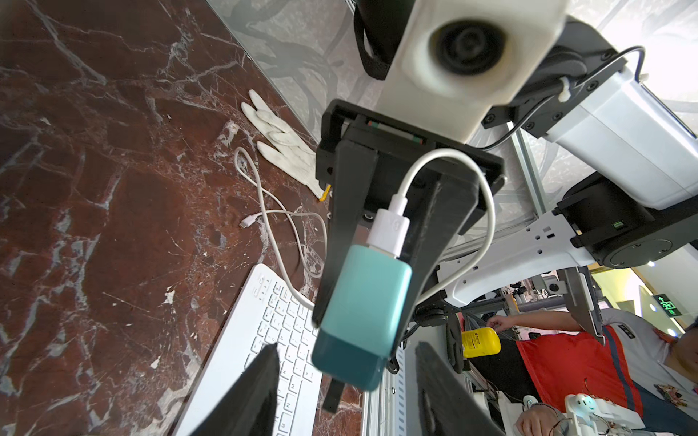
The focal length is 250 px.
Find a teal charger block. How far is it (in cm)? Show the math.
Location: (360, 326)
Edge pixels: (328, 304), (397, 330)
Size in the image = sqrt((397 - 328)^2 + (330 - 304)^2) = 74 px
Real size ≈ 2.6 cm
Distance = focal length * real size / size in the image = 250 * 2.6 / 74 = 8.8 cm
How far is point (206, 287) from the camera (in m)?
0.25
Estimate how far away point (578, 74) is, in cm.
15.5
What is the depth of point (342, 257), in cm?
10.6
